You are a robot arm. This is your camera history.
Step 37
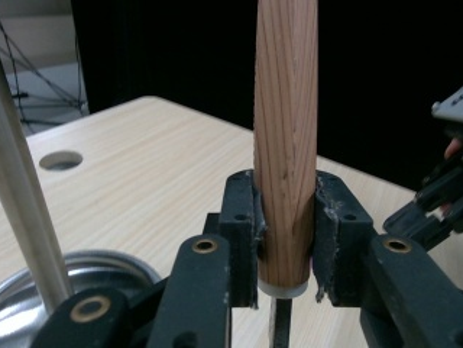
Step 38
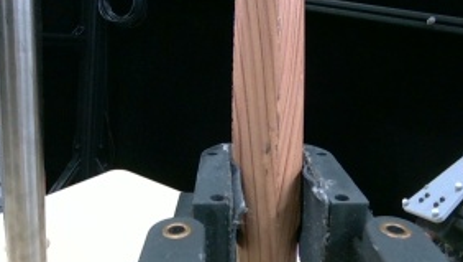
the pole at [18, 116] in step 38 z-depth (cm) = 15.6
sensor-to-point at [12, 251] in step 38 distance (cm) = 16.8
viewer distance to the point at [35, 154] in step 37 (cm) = 43.2
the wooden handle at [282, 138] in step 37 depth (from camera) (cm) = 9.0
